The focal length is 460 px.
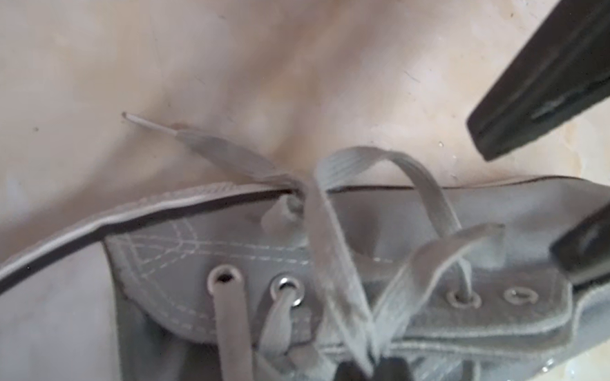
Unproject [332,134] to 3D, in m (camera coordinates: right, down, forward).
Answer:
(0.012, -0.022, 0.187)

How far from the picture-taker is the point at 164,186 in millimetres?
166

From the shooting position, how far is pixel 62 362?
0.418 ft

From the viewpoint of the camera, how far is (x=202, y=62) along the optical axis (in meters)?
0.178

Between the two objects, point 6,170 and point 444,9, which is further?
point 444,9

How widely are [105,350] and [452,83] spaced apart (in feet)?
0.545

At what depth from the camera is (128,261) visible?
0.135 metres

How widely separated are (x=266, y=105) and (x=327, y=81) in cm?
2.9

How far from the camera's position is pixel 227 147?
0.173 meters

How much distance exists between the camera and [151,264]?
0.443 feet

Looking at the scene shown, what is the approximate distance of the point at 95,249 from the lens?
5.35 inches

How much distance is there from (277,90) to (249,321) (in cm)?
8.7

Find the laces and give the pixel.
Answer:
[332,232]

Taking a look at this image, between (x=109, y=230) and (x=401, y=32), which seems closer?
(x=109, y=230)

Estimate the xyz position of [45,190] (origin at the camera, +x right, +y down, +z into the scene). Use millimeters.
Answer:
(-78, -1, 156)

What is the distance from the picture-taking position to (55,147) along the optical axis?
0.523 feet

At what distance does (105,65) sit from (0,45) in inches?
1.19

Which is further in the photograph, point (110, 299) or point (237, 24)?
point (237, 24)
